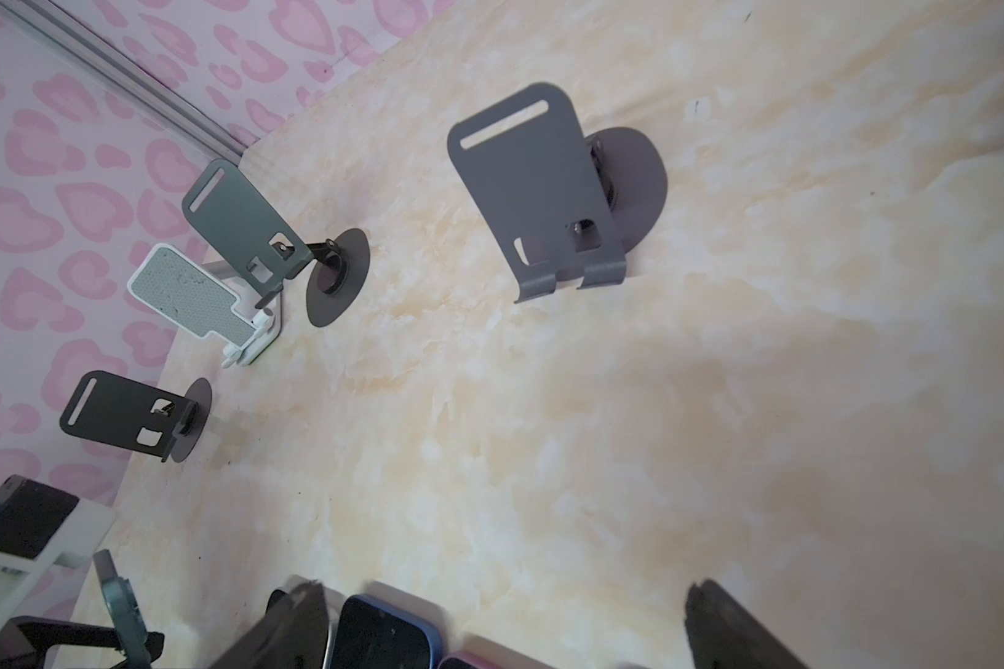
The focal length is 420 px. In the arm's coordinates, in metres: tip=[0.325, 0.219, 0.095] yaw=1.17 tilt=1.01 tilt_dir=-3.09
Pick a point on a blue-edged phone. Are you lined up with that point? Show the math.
Blue-edged phone: pixel (389, 649)
Where the gripper would land if lowered vertically: (626, 586)
Error right in the image ≈ -0.118 m
Error up in the image ≈ -0.028 m
Image right, in the arm's axes = (cos(yaw), sin(yaw)) = (cos(1.17), sin(1.17)) = (0.390, 0.921)
Image up, in the arm's axes = (-sin(yaw), cos(yaw)) = (-0.921, 0.390)
Move = error right × image right + error up × image up = -0.118 × (0.390, 0.921) + (-0.028) × (-0.921, 0.390) = (-0.020, -0.120) m
Target = tip + move = (0.325, 0.219) + (-0.020, -0.120) = (0.305, 0.099) m
Length of the move = √((-0.020)² + (-0.120)²) = 0.122 m
Lined up (within 0.02 m)? 0.122 ≥ 0.02, so no
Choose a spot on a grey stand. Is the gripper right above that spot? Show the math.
Grey stand: pixel (565, 195)
Where the gripper would land if lowered vertically: (626, 586)
Error right in the image ≈ 0.009 m (as if seen from straight overhead; perspective puts the point's pixel left of the landing spot)
Error up in the image ≈ 0.141 m
Image right, in the arm's axes = (cos(yaw), sin(yaw)) = (cos(1.17), sin(1.17)) = (0.390, 0.921)
Image up, in the arm's axes = (-sin(yaw), cos(yaw)) = (-0.921, 0.390)
Move = error right × image right + error up × image up = 0.009 × (0.390, 0.921) + 0.141 × (-0.921, 0.390) = (-0.126, 0.063) m
Target = tip + move = (0.325, 0.219) + (-0.126, 0.063) = (0.199, 0.282) m
Length of the move = √((-0.126)² + 0.063²) = 0.141 m
Lined up (within 0.02 m)? 0.141 ≥ 0.02, so no
